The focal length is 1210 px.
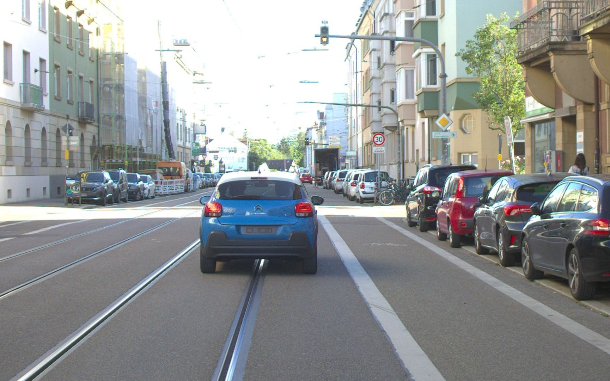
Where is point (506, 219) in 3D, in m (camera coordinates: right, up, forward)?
(3.24, -0.46, 19.42)

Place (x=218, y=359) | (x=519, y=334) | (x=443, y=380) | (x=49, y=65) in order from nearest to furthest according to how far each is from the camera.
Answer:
(x=443, y=380)
(x=218, y=359)
(x=519, y=334)
(x=49, y=65)

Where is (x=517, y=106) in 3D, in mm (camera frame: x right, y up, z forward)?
(8435, 3289, 47902)

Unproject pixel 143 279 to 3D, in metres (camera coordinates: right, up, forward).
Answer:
(-2.21, -1.21, 16.50)

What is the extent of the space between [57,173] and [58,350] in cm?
5429

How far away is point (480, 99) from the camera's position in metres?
51.9

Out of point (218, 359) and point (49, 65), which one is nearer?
point (218, 359)

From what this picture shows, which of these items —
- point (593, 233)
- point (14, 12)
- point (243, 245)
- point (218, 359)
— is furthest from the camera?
point (14, 12)

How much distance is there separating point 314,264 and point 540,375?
7837 millimetres

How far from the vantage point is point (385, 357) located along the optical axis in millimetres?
9836

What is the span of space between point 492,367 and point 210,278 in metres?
7.35

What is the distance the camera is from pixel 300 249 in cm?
1650

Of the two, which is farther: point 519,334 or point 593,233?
point 593,233

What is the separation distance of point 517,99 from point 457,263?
29511 millimetres

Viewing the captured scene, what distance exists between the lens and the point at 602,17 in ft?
92.7

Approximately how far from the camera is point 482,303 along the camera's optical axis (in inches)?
557

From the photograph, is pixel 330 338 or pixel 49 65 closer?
pixel 330 338

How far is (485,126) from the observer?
5242 centimetres

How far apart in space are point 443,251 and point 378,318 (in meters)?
10.5

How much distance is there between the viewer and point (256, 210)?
1651cm

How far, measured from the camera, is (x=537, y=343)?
11002 millimetres

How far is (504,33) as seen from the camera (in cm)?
4799

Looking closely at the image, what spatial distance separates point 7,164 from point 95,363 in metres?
44.4
